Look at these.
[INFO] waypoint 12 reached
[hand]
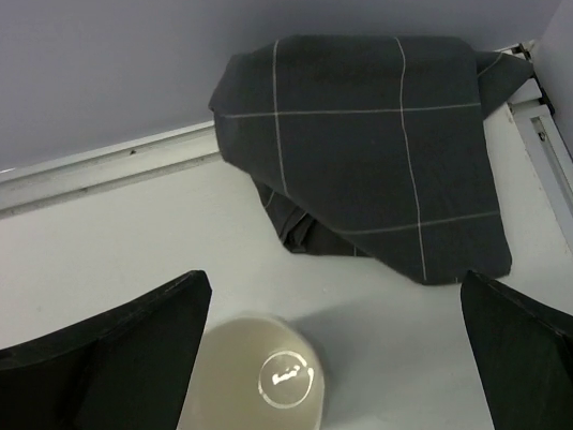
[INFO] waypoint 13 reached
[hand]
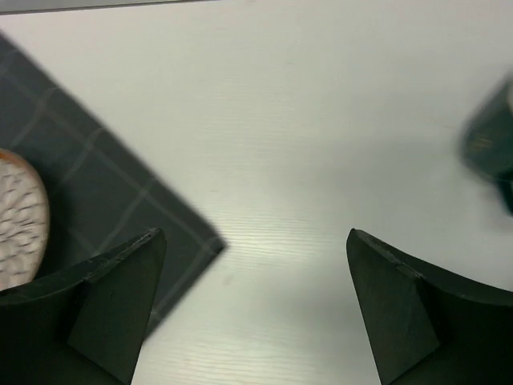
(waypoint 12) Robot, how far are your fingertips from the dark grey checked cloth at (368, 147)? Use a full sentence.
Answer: The gap from the gripper tips to the dark grey checked cloth at (368, 147) is around 7.2 inches.
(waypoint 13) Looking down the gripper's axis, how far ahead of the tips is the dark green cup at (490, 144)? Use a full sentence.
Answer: Along the gripper's pointing direction, the dark green cup at (490, 144) lies ahead of the fingertips by 3.7 inches.
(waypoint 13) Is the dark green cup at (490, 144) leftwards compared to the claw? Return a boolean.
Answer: false
